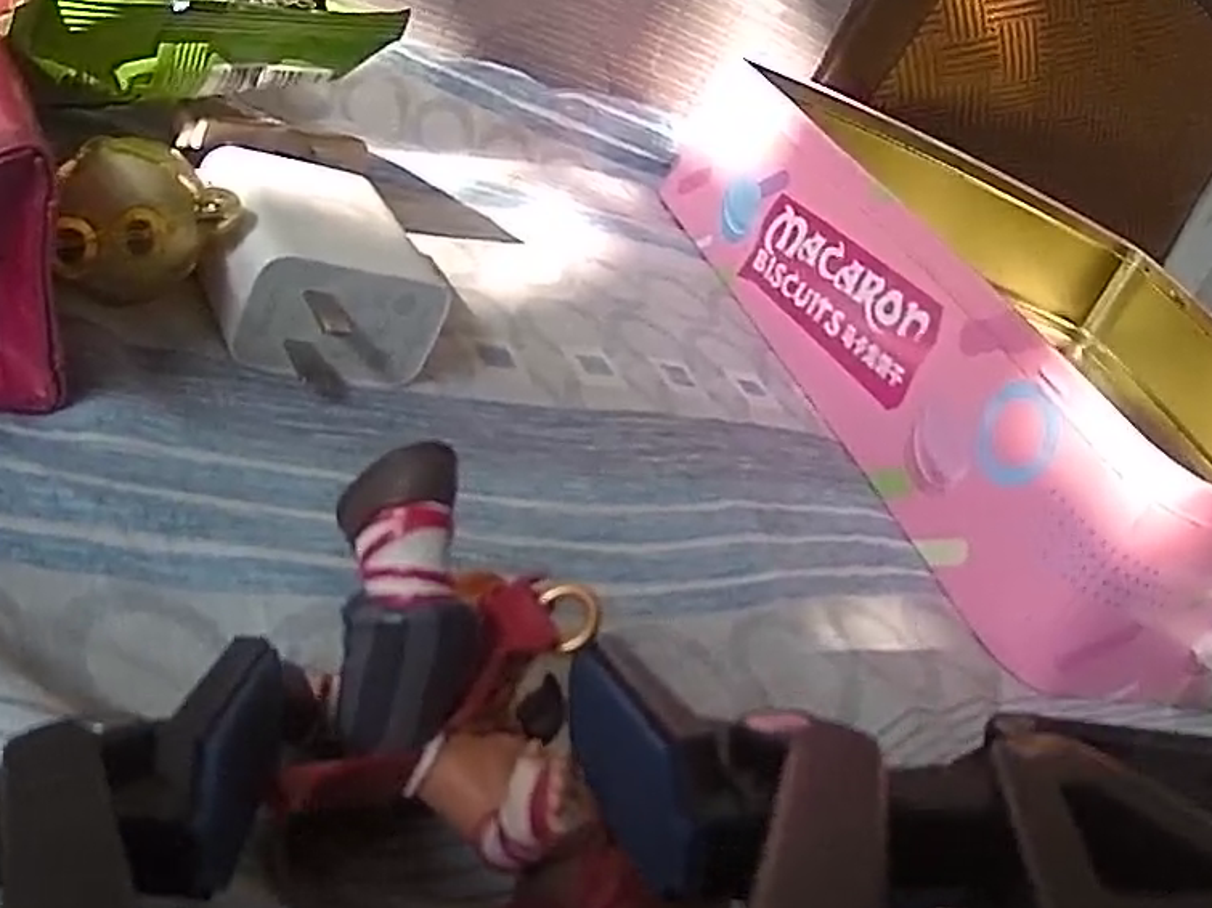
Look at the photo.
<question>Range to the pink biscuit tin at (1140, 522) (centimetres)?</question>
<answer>26.2 centimetres</answer>
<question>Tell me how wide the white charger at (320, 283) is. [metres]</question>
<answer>0.054 metres</answer>
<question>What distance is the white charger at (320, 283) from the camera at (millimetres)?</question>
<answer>253 millimetres</answer>
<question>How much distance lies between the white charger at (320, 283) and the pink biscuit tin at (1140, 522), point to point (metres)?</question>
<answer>0.208 metres</answer>
